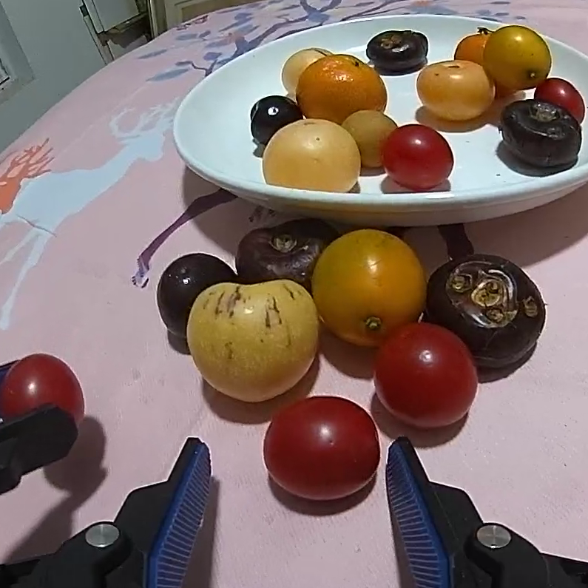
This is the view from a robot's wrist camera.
With x increasing rightward in the image, would sorting the list [the orange-yellow fruit located at (367, 283), the streaked yellow fruit located at (252, 341)] by ascending x leave it unchanged? -> No.
Is this statement false or true: the streaked yellow fruit located at (252, 341) is not to the left of the orange-yellow fruit located at (367, 283)? -> False.
